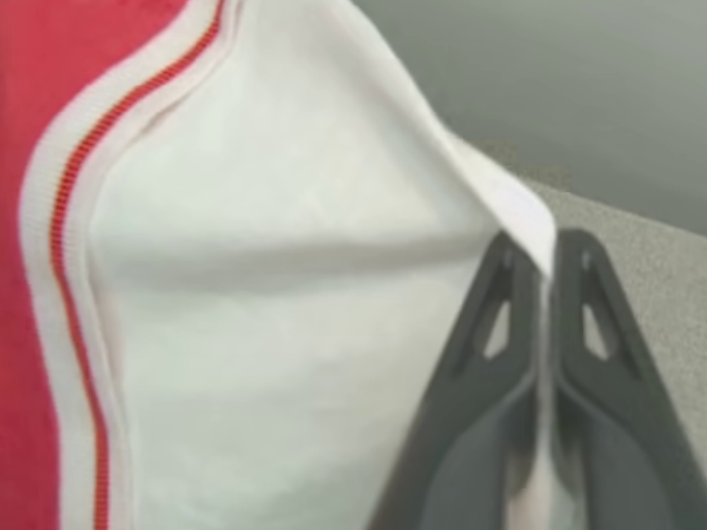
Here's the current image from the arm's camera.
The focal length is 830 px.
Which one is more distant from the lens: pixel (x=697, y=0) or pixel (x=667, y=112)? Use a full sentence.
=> From the camera's viewpoint, the farther of pixel (x=697, y=0) and pixel (x=667, y=112) is pixel (x=667, y=112).
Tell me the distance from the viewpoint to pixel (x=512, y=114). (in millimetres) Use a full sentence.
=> The picture puts pixel (x=512, y=114) at a depth of 566 mm.
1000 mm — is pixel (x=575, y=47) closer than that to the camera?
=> yes
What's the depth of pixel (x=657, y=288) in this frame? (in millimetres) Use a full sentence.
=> The distance from the camera to pixel (x=657, y=288) comes out to 330 mm.
